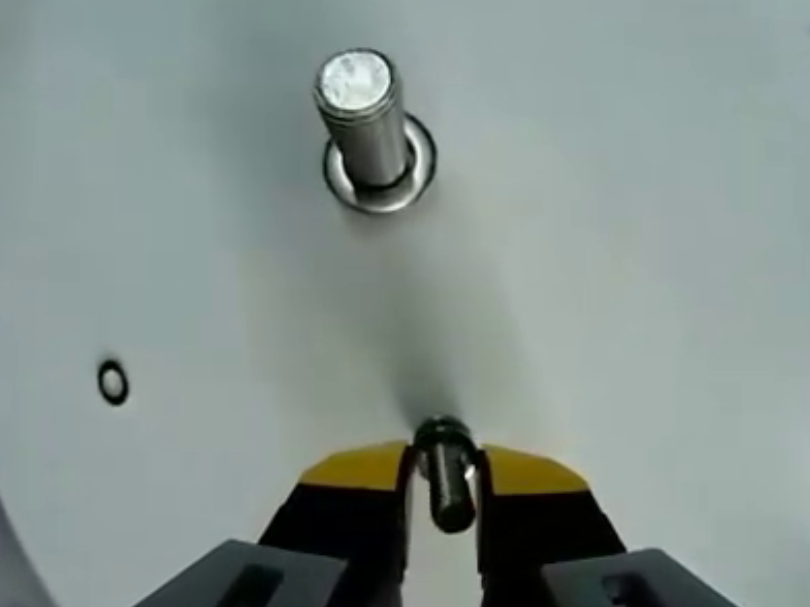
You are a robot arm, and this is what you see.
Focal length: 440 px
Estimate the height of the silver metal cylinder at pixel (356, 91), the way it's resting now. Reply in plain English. The silver metal cylinder at pixel (356, 91) rises 2.6 inches from the table.
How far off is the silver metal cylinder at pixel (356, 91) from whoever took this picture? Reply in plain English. The z-distance from the camera to the silver metal cylinder at pixel (356, 91) is 3.4 inches.
